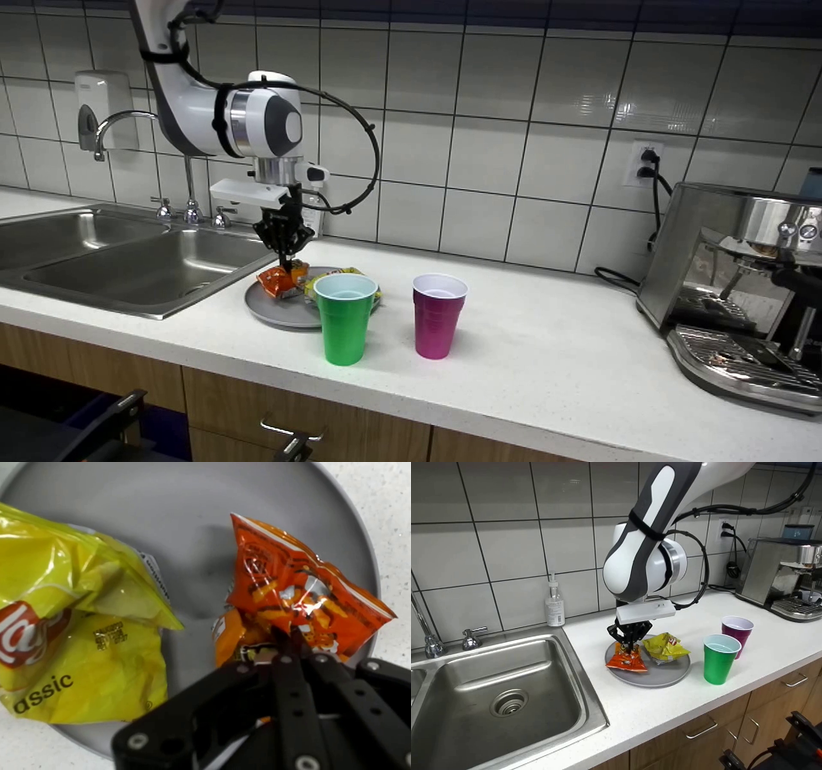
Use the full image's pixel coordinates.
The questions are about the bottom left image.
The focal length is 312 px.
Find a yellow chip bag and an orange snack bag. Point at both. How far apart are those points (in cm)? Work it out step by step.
Yellow chip bag: pixel (115, 667), depth ≈ 18.7 cm
Orange snack bag: pixel (311, 590), depth ≈ 15.2 cm
Offset across the image ≈ 11.7 cm
Depth offset = 18.7 − 15.2 = 3.5 cm
Straight-line distance = √(offset across the image² + depth offset²) = √(11.7² + 3.5²) = 12.2 cm
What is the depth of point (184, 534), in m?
0.200
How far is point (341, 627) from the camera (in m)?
0.157
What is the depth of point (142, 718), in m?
0.093
